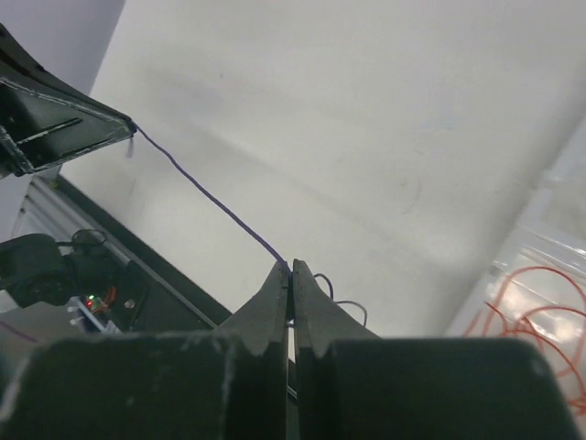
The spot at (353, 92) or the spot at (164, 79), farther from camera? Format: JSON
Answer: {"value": "spot at (164, 79)"}
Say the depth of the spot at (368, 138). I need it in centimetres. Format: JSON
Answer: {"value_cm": 39.3}
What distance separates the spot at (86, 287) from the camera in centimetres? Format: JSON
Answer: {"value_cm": 51.6}
